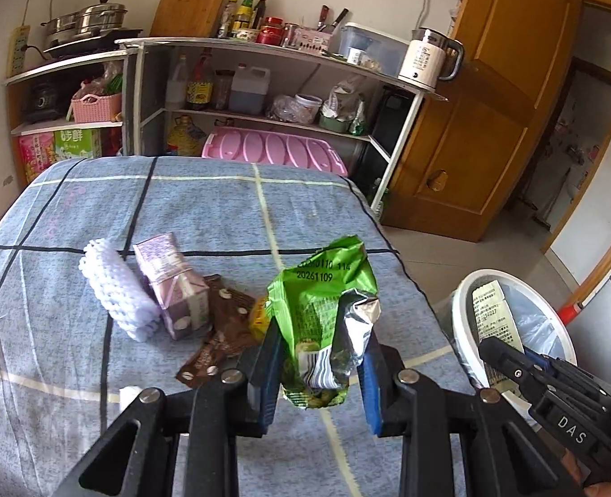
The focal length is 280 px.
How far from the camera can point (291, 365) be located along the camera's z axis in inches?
3.92

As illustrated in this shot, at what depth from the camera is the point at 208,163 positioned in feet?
1.339

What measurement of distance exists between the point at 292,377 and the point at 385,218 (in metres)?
1.339

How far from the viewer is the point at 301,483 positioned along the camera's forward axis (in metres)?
0.135

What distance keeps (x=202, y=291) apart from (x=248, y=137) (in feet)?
3.265

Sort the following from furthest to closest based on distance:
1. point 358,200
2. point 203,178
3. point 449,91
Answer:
point 449,91 → point 358,200 → point 203,178

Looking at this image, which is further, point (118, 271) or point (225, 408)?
point (118, 271)

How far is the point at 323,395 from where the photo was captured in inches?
3.97

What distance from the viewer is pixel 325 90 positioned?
46.72 inches

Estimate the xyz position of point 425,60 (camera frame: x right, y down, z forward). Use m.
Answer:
(0.401, -0.645, 0.719)

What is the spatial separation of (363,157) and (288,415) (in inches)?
53.00

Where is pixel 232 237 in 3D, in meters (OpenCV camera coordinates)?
(-0.083, -0.012, 0.305)

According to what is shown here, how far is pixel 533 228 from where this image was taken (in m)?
2.290

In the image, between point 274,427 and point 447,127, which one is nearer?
point 274,427

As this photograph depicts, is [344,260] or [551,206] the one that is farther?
[551,206]

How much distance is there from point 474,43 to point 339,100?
684 mm

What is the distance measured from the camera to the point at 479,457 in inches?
1.75

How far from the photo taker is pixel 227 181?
0.381 m

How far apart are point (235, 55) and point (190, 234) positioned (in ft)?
3.545

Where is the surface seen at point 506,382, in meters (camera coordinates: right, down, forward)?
(0.152, 0.102, 0.150)

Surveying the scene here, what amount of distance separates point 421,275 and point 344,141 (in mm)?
755

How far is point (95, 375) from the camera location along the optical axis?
14.9 cm

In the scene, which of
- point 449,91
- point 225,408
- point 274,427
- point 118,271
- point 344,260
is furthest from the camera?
point 449,91
